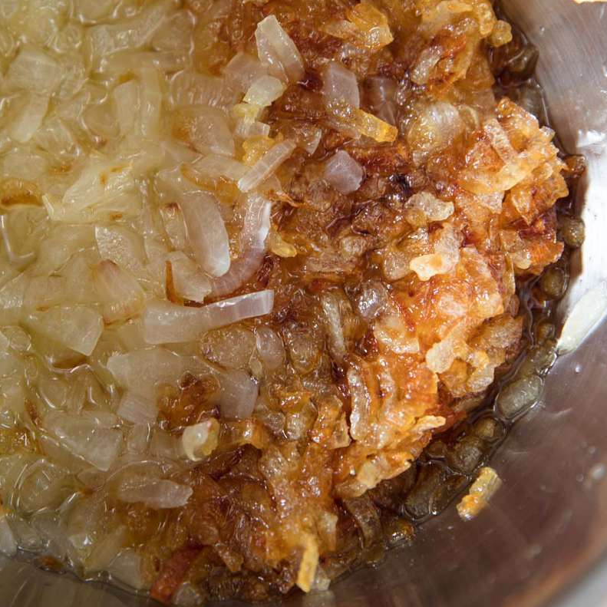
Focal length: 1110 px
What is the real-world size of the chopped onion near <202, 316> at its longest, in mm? Best guess, 20 millimetres.
